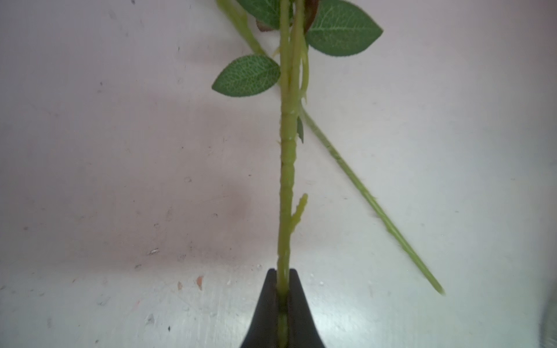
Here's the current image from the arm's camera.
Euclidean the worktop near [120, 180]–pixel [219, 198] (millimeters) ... 62
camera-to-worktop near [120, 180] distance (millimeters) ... 125
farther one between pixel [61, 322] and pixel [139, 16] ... pixel [139, 16]
